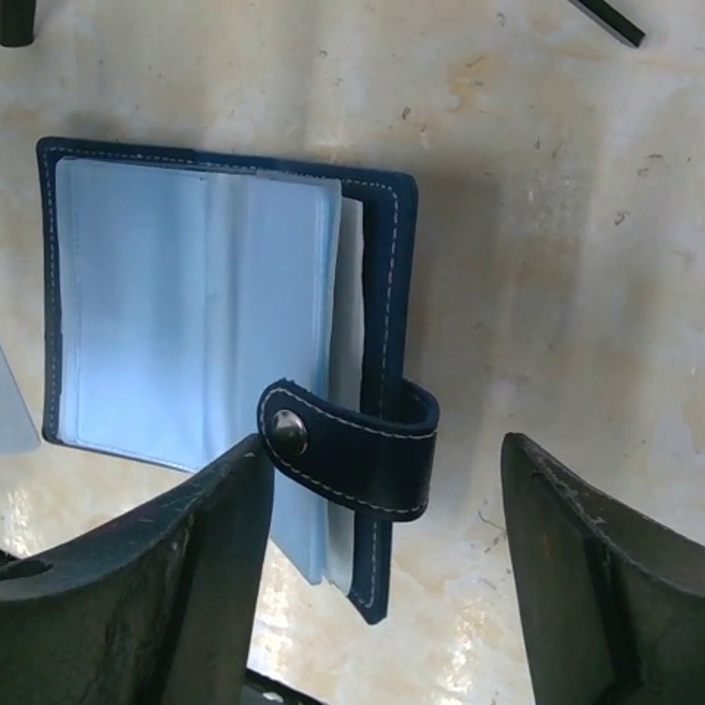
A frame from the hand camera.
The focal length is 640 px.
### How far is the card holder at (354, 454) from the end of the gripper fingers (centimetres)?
2.7 cm

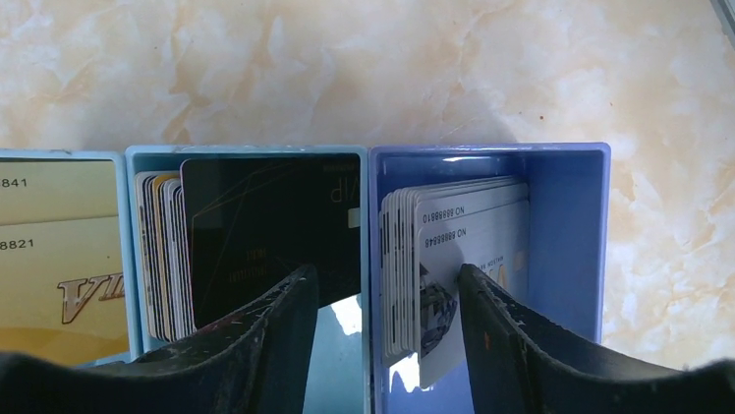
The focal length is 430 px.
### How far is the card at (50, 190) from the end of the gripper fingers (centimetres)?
12.2 cm

